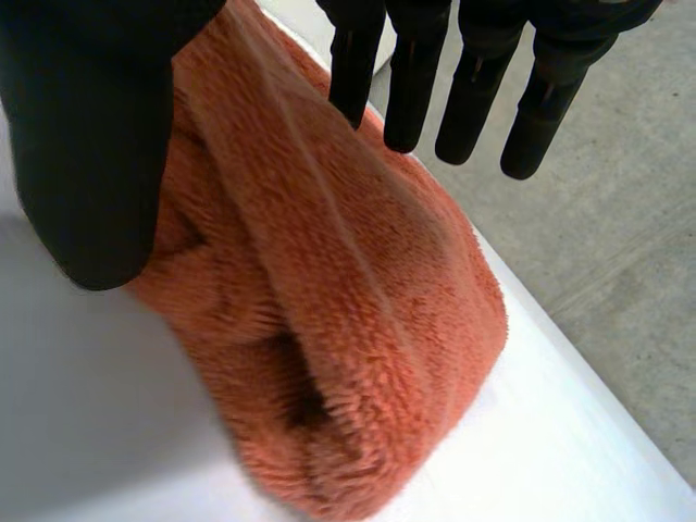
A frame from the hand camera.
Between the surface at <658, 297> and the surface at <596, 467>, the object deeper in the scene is the surface at <658, 297>.
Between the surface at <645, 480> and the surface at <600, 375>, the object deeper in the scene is the surface at <600, 375>.
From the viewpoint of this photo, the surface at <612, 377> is 57.8 cm away.
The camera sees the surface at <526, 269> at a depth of 66.2 cm.
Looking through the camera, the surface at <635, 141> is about 59.8 cm away.
